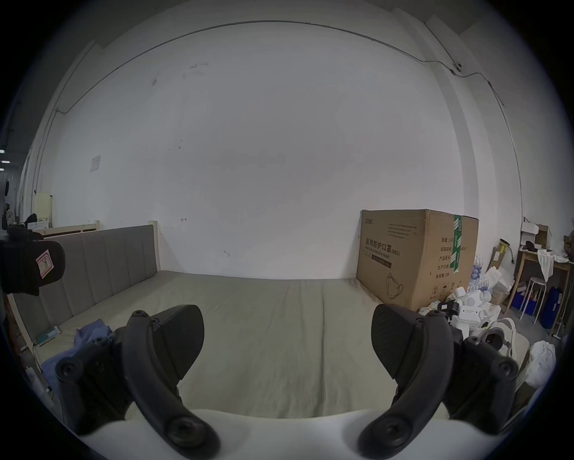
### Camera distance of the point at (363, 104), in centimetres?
101.1 centimetres

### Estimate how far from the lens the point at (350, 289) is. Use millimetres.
953 millimetres

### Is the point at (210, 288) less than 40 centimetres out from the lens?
No

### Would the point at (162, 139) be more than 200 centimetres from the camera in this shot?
No

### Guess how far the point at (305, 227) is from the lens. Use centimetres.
110.3 centimetres

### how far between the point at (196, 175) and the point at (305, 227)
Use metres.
0.840 metres

